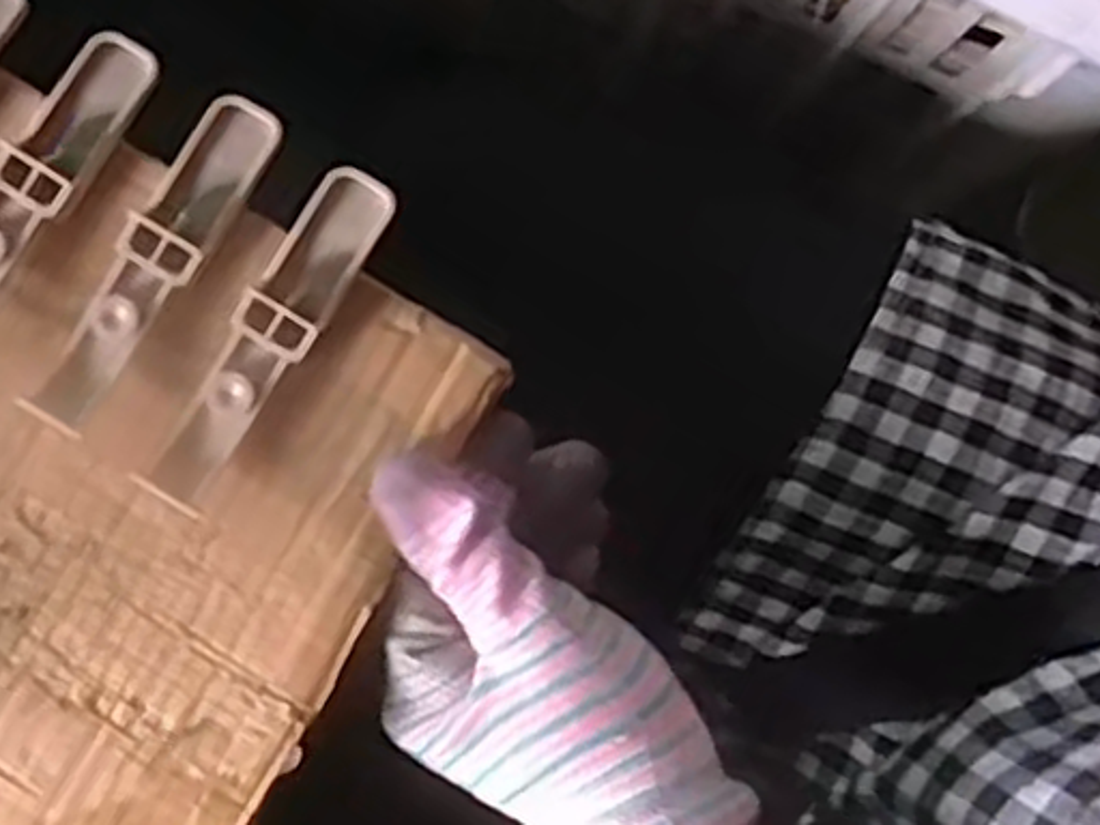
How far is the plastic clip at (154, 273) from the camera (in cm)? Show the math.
Opposite edges: (262, 107), (36, 413)
True size ≈ 10.1 cm
Size in pixels = √((262 − 36)² + (413 − 107)²) = 380 px
Focal length ≈ 1330 px
Distance from the camera = focal length × true size / size in pixels = 1330 × 10.1 / 380 = 35.4 cm
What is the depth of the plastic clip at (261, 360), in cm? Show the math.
Opposite edges: (371, 175), (158, 495)
True size ≈ 10.1 cm
Size in pixels = √((371 − 158)² + (495 − 175)²) = 384 px
Distance from the camera = focal length × true size / size in pixels = 1330 × 10.1 / 384 = 35.0 cm
